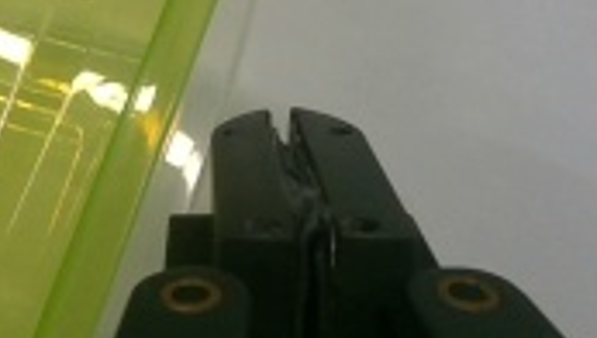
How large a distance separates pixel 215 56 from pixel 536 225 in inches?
2.80

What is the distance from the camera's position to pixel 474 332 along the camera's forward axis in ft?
0.224

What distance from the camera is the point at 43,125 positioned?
6.10 inches

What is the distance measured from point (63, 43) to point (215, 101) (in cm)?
3.9

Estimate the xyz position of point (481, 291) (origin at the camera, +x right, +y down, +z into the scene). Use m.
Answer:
(0.017, 0.012, 0.075)

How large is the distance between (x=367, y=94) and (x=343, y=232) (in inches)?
3.12

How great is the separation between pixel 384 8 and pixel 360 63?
0.014 metres

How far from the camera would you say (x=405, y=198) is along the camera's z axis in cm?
14.5

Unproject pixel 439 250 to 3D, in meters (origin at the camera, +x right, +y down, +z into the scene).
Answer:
(0.025, 0.015, 0.142)

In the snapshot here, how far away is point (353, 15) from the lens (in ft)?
0.521

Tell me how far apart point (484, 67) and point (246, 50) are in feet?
0.158

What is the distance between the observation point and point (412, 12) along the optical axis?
0.519 ft

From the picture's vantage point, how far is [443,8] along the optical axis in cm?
15.8

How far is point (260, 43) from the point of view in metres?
0.158

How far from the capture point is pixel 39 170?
0.150m

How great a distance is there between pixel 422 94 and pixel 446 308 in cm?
8.6

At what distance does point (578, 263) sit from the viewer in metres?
0.140

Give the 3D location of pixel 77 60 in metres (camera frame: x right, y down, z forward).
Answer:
(-0.049, -0.024, 0.160)
